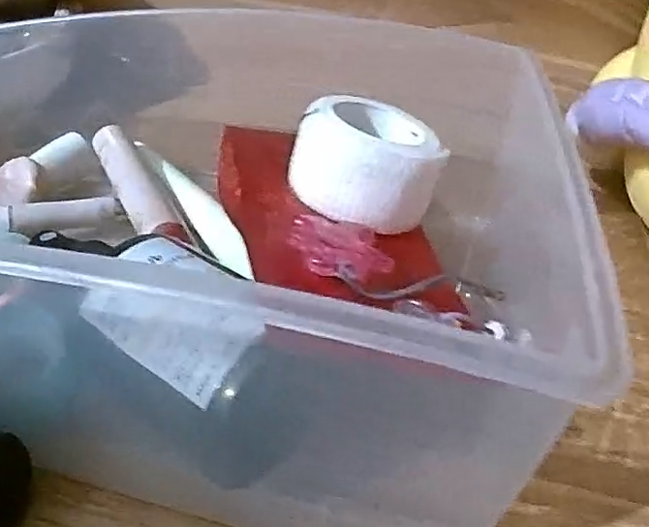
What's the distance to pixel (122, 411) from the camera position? The camera is separated from pixel (122, 411) by 10.6cm.
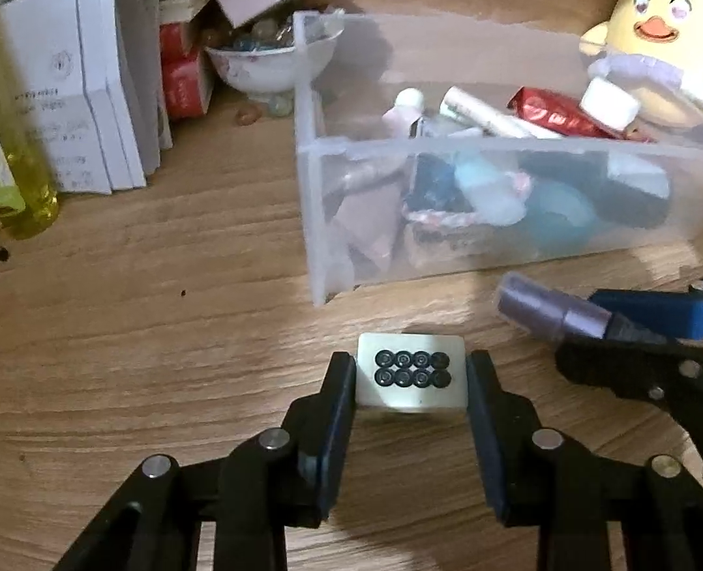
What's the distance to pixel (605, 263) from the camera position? The camera is separated from pixel (605, 263) by 18.5cm.
